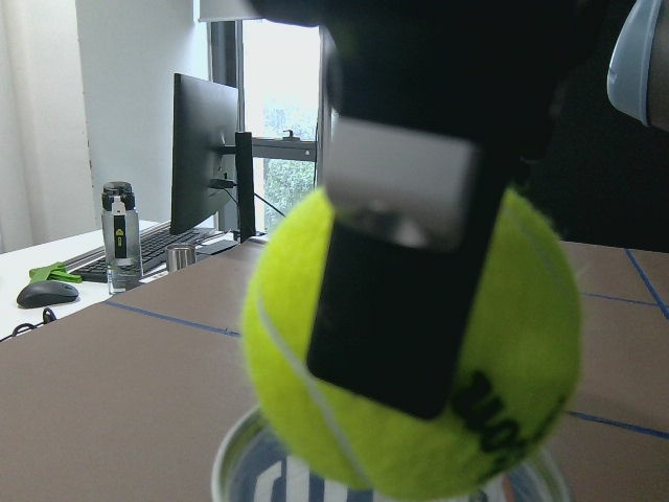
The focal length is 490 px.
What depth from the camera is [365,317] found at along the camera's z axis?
7.4 centimetres

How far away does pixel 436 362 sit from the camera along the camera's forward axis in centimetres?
7.2

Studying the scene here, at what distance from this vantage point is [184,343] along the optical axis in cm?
61.2

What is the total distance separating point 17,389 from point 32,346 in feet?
0.330

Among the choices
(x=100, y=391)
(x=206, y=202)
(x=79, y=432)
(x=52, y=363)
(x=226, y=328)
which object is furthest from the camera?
(x=206, y=202)

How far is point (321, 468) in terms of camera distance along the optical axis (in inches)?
4.03

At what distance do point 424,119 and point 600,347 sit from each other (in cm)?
68.0

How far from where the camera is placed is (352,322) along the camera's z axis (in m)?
0.075

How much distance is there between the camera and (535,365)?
82 mm

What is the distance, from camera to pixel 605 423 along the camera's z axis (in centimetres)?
48.1

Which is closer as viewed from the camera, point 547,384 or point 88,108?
point 547,384

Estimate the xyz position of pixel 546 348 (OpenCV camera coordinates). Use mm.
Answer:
(36, 16, 83)

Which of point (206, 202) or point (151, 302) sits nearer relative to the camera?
point (151, 302)

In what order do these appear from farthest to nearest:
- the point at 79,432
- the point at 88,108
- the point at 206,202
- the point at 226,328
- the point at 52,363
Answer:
the point at 88,108 → the point at 206,202 → the point at 226,328 → the point at 52,363 → the point at 79,432

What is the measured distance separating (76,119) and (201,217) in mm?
1436

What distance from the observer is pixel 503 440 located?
0.090 m

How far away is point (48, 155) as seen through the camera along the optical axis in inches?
88.95

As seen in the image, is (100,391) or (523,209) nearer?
(523,209)

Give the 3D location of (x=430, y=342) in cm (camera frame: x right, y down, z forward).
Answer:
(1.4, 1.3, 7.1)

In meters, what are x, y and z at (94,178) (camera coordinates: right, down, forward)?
(-1.109, -0.349, 2.243)

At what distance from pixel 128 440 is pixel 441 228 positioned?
0.447 meters

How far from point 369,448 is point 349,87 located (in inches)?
2.62

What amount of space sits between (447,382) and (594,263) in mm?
1086
